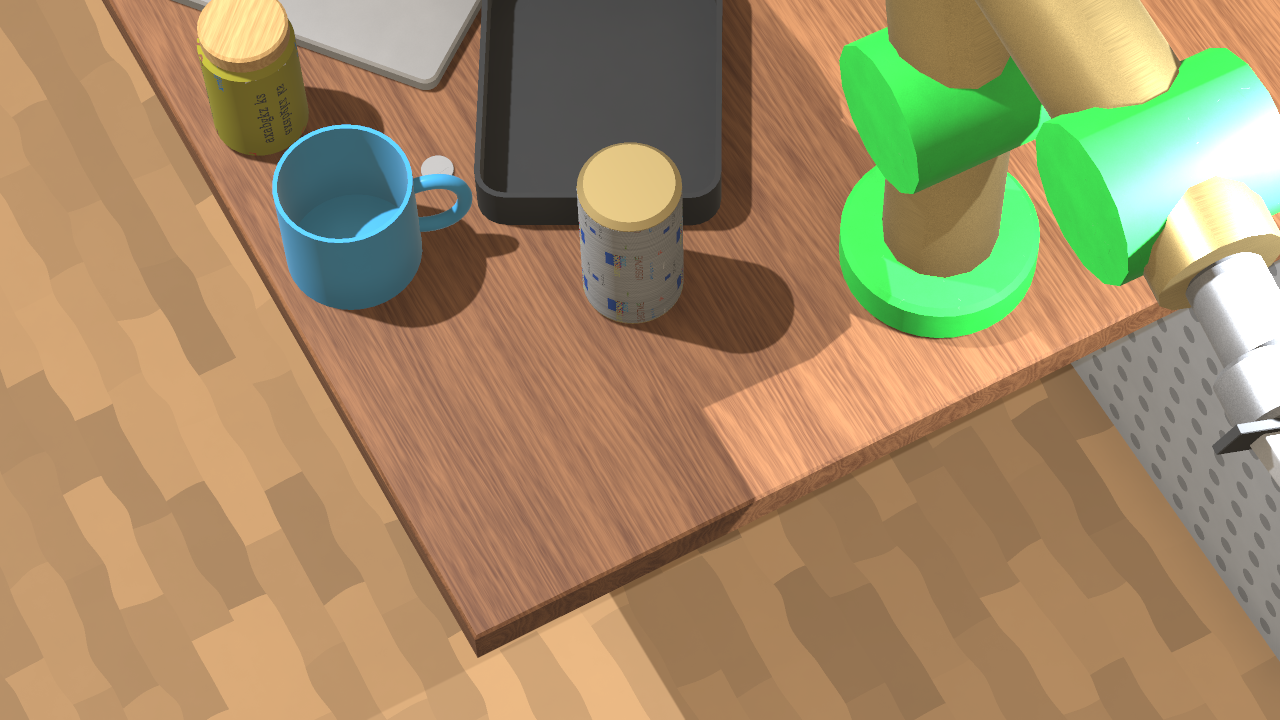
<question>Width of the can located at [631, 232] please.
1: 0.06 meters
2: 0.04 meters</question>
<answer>1</answer>
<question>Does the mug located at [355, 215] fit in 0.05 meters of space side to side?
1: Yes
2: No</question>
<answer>2</answer>
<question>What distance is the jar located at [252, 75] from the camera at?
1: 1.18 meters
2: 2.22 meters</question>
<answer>2</answer>
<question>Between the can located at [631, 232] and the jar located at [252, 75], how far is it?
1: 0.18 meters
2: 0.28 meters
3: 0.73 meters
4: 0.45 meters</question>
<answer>2</answer>
